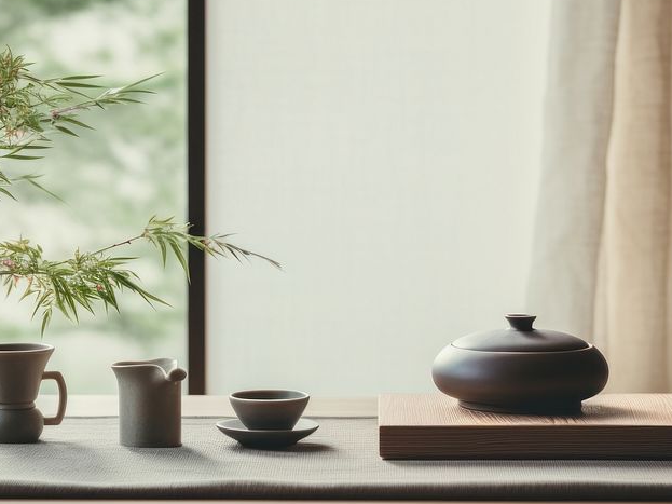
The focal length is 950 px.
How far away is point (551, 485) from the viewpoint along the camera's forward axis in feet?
3.36

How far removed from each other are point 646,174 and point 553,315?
1.30 ft

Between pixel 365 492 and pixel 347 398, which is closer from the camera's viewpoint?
pixel 365 492

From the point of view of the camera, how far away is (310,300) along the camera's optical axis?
2.43 meters

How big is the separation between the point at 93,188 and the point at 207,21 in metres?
2.21

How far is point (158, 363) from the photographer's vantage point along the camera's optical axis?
4.21 feet

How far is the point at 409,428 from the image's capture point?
1151mm

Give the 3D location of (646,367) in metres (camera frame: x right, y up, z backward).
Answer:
(0.73, -0.27, -2.29)

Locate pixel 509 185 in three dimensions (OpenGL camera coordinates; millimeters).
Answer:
(442, 171, -2454)

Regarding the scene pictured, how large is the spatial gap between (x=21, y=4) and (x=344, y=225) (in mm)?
2664

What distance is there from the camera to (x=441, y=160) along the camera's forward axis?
243cm

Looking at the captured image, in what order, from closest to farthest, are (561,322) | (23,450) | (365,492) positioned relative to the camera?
(365,492), (23,450), (561,322)

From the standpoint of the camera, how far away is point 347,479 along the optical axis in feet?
3.46

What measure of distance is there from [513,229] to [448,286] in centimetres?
22

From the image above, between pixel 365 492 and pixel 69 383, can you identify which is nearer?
pixel 365 492

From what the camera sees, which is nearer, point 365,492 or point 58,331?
point 365,492

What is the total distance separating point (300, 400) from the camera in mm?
1269

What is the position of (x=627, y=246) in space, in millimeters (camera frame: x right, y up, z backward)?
(686, 13, -2290)

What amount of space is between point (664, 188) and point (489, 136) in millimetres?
438

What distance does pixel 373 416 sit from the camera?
1.46 meters

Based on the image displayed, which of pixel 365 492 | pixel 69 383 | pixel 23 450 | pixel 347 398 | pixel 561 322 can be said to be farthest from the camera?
pixel 69 383

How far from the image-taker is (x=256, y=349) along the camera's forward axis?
244cm

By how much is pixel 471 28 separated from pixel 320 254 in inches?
27.1
